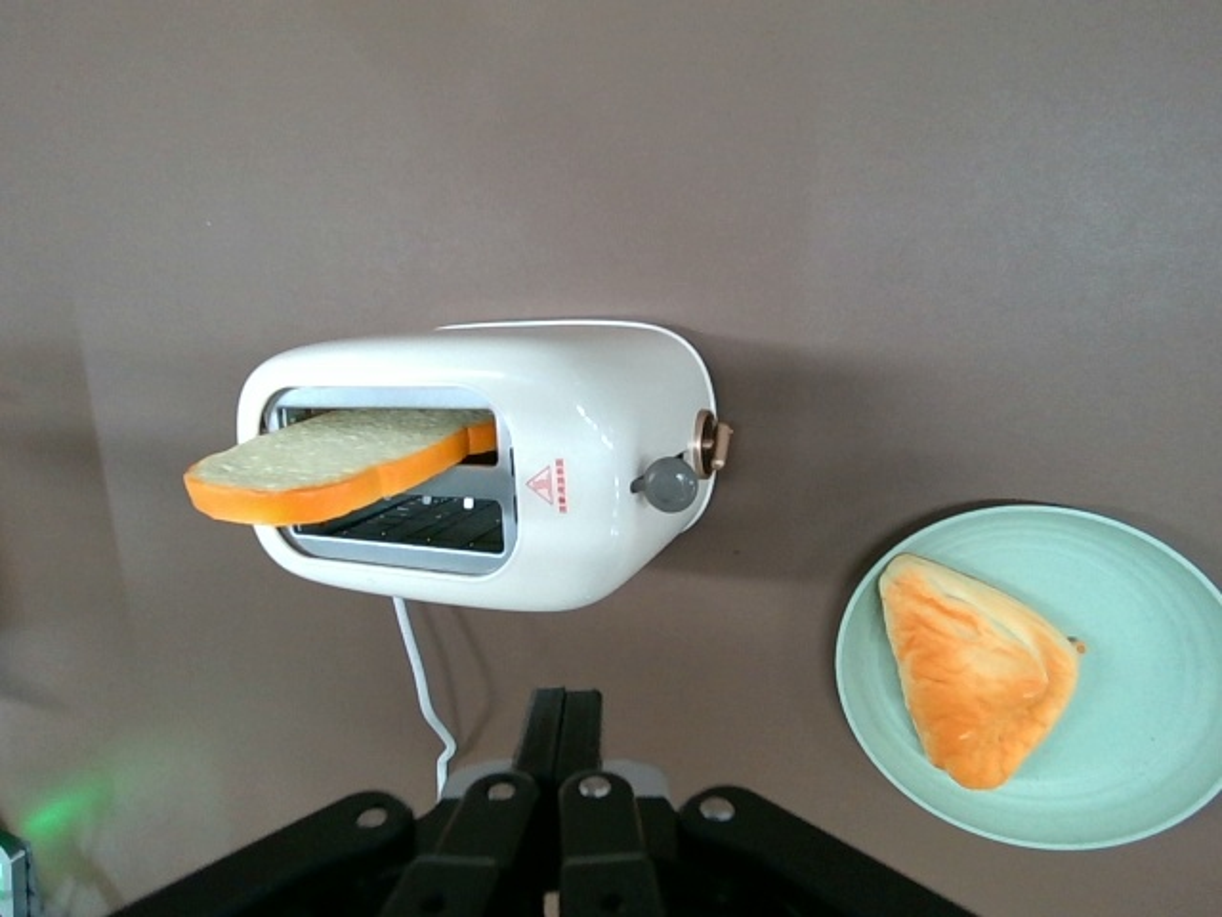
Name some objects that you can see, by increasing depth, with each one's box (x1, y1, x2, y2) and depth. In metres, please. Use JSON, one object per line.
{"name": "bread slice", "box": [185, 409, 496, 525], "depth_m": 0.307}
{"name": "white toaster", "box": [237, 321, 729, 611], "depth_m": 0.313}
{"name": "bread slice", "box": [880, 554, 1079, 789], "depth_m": 0.375}
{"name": "light green plate", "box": [836, 506, 1222, 850], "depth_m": 0.391}

